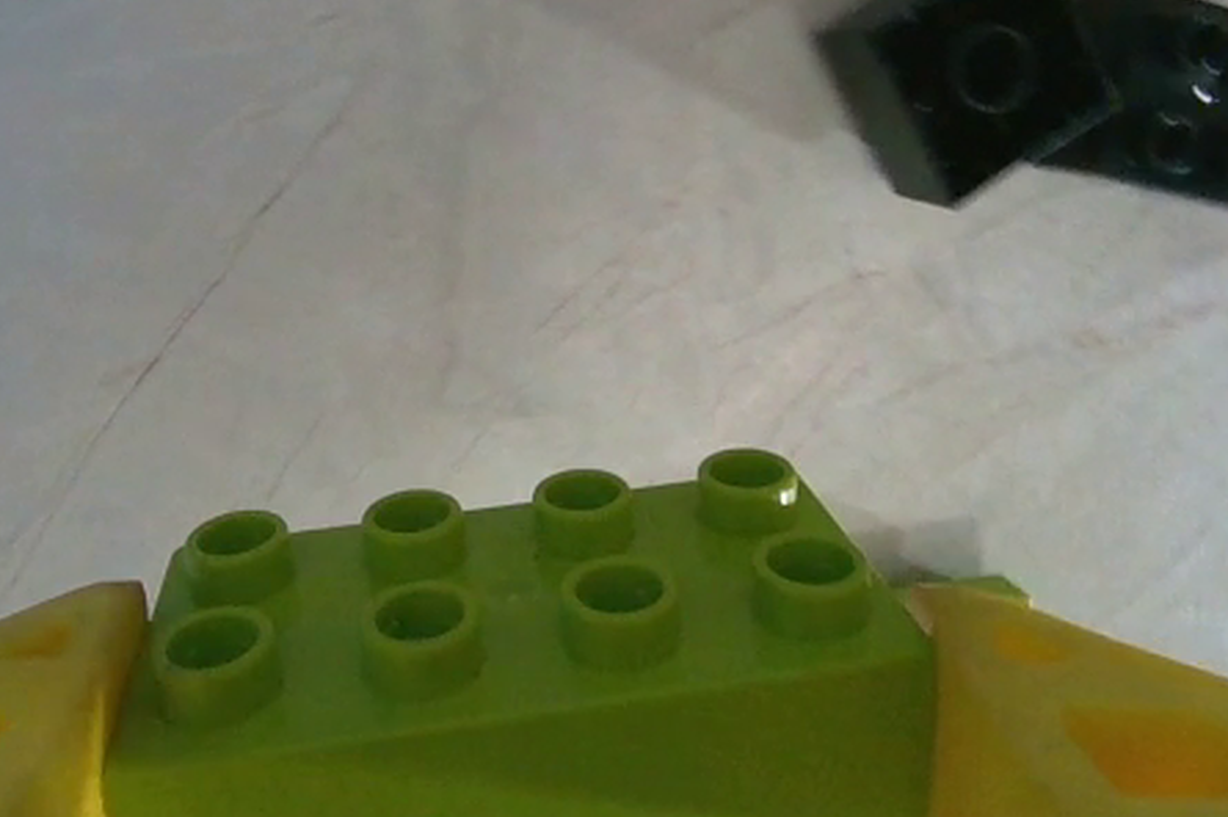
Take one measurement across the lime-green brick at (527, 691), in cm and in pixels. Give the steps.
Real size: about 6.0 cm
Edge pixels: (110, 745), (926, 641)
Size in the image = sqrt((926 - 110)^2 + (745 - 641)^2) = 823 px
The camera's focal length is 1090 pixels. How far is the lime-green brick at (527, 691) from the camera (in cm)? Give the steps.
Distance from the camera = focal length * real size / size in the image = 1090 * 6.0 / 823 = 7.9 cm
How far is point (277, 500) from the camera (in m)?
0.181
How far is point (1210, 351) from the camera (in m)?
0.206
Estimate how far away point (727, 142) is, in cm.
18.3
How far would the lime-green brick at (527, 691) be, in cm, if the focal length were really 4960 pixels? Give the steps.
Distance from the camera = focal length * real size / size in the image = 4960 * 6.0 / 823 = 36.2 cm
